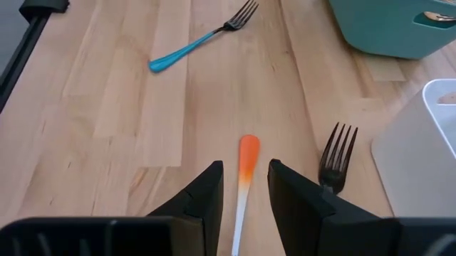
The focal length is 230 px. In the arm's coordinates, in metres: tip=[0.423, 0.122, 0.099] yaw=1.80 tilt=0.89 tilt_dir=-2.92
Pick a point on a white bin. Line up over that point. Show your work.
White bin: at (414, 148)
Going straight down, the gripper lands at: (236, 213)
Offset right in the image ≈ 0.139 m
Offset up in the image ≈ 0.041 m
Image right, in the arm's axes = (cos(yaw), sin(yaw)) = (cos(1.80), sin(1.80)) = (-0.227, 0.974)
Image up, in the arm's axes = (-sin(yaw), cos(yaw)) = (-0.974, -0.227)
Move = offset right × image right + offset up × image up = 0.139 × (-0.227, 0.974) + 0.041 × (-0.974, -0.227) = (-0.071, 0.126) m
Goal = tip + move = (0.423, 0.122) + (-0.071, 0.126) = (0.352, 0.248) m
Distance to move = √((-0.071)² + 0.126²) = 0.145 m
Already lined up (within 0.02 m)? 0.145 ≥ 0.02, so no
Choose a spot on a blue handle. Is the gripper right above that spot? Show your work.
Blue handle: at (160, 64)
Going straight down, the gripper lands at: (236, 213)
Offset right in the image ≈ -0.089 m
Offset up in the image ≈ 0.172 m
Image right, in the arm's axes = (cos(yaw), sin(yaw)) = (cos(1.80), sin(1.80)) = (-0.227, 0.974)
Image up, in the arm's axes = (-sin(yaw), cos(yaw)) = (-0.974, -0.227)
Move = offset right × image right + offset up × image up = -0.089 × (-0.227, 0.974) + 0.172 × (-0.974, -0.227) = (-0.147, -0.126) m
Goal = tip + move = (0.423, 0.122) + (-0.147, -0.126) = (0.276, -0.004) m
Distance to move = √((-0.147)² + (-0.126)²) = 0.194 m
Lined up (within 0.02 m)? 0.194 ≥ 0.02, so no
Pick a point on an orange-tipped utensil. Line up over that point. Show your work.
Orange-tipped utensil: at (249, 144)
Going straight down, the gripper lands at: (236, 213)
Offset right in the image ≈ 0.014 m
Offset up in the image ≈ 0.066 m
Image right, in the arm's axes = (cos(yaw), sin(yaw)) = (cos(1.80), sin(1.80)) = (-0.227, 0.974)
Image up, in the arm's axes = (-sin(yaw), cos(yaw)) = (-0.974, -0.227)
Move = offset right × image right + offset up × image up = 0.014 × (-0.227, 0.974) + 0.066 × (-0.974, -0.227) = (-0.067, -0.001) m
Goal = tip + move = (0.423, 0.122) + (-0.067, -0.001) = (0.356, 0.121) m
Distance to move = √((-0.067)² + (-0.001)²) = 0.067 m
Already lined up (within 0.02 m)? 0.067 ≥ 0.02, so no
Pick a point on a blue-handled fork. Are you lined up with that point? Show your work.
Blue-handled fork: at (233, 25)
Going straight down, the gripper lands at: (236, 213)
Offset right in the image ≈ 0.000 m
Offset up in the image ≈ 0.245 m
Image right, in the arm's axes = (cos(yaw), sin(yaw)) = (cos(1.80), sin(1.80)) = (-0.227, 0.974)
Image up, in the arm's axes = (-sin(yaw), cos(yaw)) = (-0.974, -0.227)
Move = offset right × image right + offset up × image up = 0.000 × (-0.227, 0.974) + 0.245 × (-0.974, -0.227) = (-0.239, -0.056) m
Goal = tip + move = (0.423, 0.122) + (-0.239, -0.056) = (0.184, 0.066) m
Distance to move = √((-0.239)² + (-0.056)²) = 0.245 m
Lined up (within 0.02 m)? 0.245 ≥ 0.02, so no
